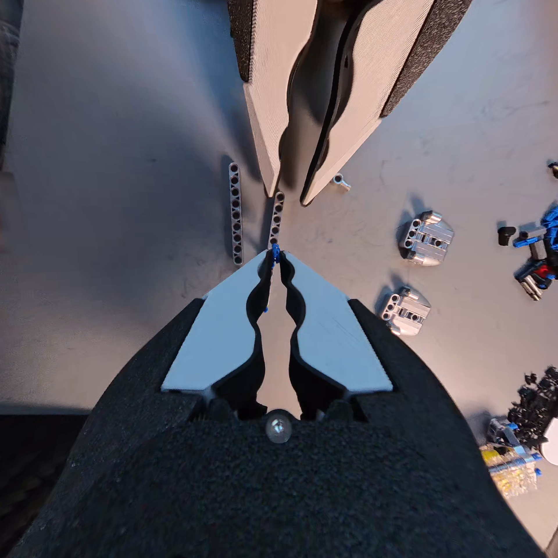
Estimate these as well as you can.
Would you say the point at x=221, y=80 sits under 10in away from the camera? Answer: Yes
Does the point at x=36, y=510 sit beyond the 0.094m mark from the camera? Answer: Yes
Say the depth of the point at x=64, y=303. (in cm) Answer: About 18cm
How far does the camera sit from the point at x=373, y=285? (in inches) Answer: About 8in
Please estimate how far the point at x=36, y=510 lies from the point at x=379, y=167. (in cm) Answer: About 37cm
